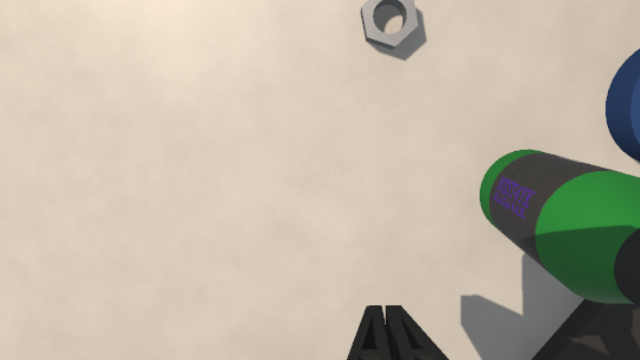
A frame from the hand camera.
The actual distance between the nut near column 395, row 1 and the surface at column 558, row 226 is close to 13 cm.
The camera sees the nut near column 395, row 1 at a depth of 19 cm.
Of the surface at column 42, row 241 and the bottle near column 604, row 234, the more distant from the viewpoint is the surface at column 42, row 241.
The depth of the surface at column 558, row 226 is 14 cm.
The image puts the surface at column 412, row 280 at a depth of 23 cm.
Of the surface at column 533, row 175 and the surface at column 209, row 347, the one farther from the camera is the surface at column 209, row 347.
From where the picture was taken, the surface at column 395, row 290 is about 23 cm away.
